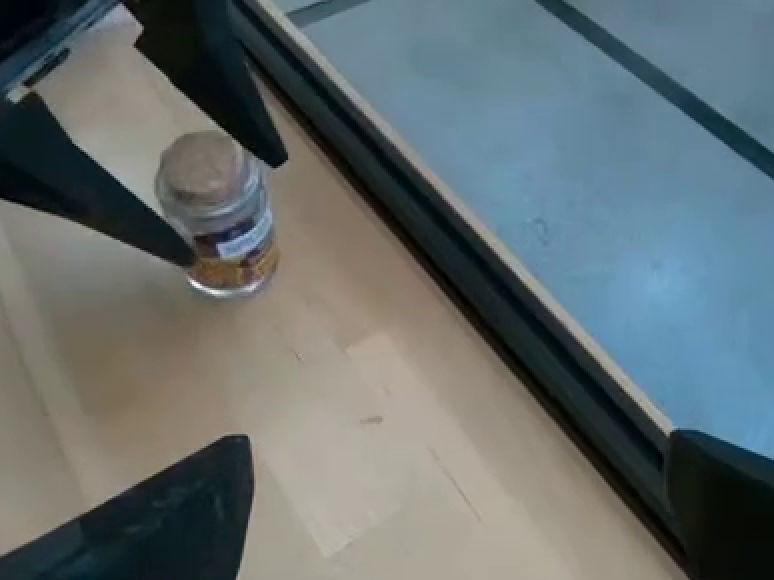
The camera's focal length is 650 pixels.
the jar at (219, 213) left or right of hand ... left
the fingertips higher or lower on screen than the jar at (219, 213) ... lower
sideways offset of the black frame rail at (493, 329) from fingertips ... right by 3 centimetres
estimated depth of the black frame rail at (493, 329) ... 26 centimetres
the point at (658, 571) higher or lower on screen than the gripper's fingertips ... lower
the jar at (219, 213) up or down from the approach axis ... up
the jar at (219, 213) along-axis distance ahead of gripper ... 14 centimetres
